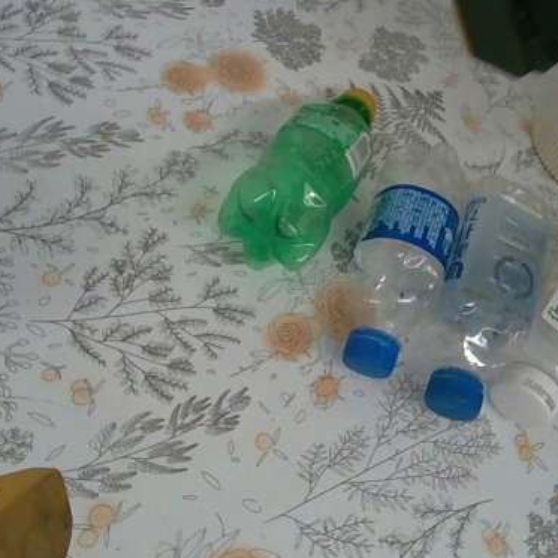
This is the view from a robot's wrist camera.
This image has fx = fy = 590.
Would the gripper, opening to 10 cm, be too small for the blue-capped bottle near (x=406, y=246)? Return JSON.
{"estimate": false}

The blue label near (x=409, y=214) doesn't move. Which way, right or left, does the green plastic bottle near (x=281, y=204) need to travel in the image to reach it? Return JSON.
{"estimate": "right"}

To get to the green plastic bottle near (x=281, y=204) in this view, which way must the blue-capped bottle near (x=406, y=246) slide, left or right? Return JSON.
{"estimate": "left"}

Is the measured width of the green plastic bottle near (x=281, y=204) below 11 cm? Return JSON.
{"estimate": true}

